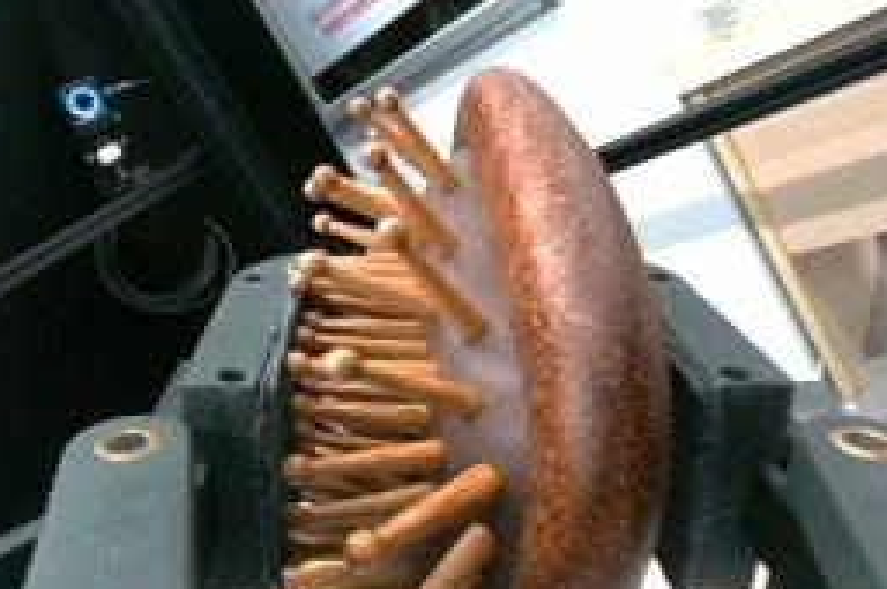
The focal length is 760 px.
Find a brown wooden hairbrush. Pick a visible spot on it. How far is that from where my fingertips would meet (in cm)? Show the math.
Where the fingertips would meet: at (442, 313), depth ≈ 11.2 cm
Brown wooden hairbrush: at (469, 521), depth ≈ 8.2 cm
Ahead = object depth - fingertip depth = 8.2 - 11.2 = -3.0 cm
Right of the fingertips ≈ 0.1 cm
Down from the fingertips ≈ 2.1 cm
Distance = sqrt(ahead^2 + right^2 + down^2) = sqrt((-3.0)^2 + 0.1^2 + 2.1^2) = 3.7 cm
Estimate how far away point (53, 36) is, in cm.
137.9
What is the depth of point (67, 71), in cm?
139.2
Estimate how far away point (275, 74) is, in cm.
147.7
